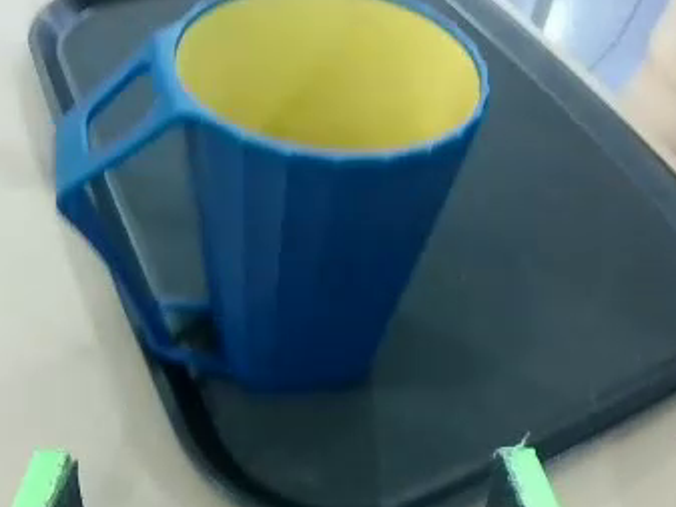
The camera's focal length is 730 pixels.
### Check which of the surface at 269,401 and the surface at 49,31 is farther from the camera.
The surface at 49,31.

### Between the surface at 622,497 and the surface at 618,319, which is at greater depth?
The surface at 618,319.

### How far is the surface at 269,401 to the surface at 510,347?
3.7 inches.

